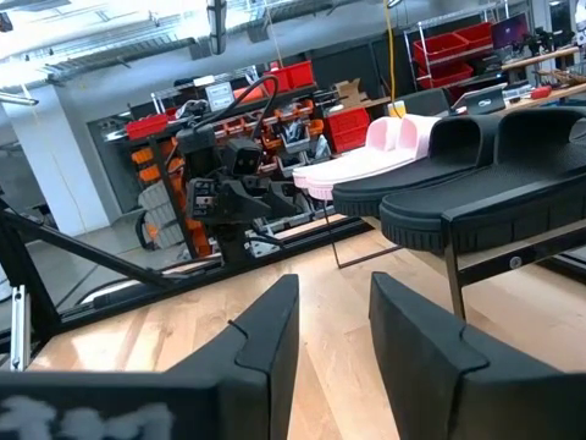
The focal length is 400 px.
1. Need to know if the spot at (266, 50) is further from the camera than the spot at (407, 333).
yes
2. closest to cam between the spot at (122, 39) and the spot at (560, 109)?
the spot at (560, 109)
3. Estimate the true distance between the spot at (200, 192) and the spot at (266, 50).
5.129 metres
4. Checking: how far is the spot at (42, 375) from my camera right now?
0.036 metres
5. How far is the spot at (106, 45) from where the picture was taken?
4.759 metres
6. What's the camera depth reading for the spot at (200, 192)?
0.545 metres
